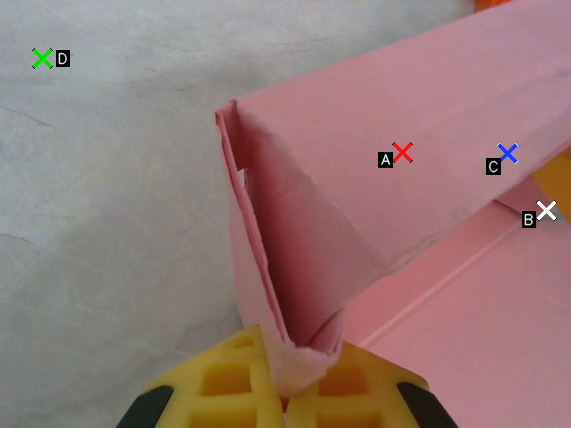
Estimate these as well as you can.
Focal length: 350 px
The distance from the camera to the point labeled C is 7.7 cm.
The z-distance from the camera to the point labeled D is 17.0 cm.
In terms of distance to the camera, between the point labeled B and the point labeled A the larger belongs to the point labeled B.
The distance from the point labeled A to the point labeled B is 15.3 cm.
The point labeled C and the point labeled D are 20.1 cm apart.
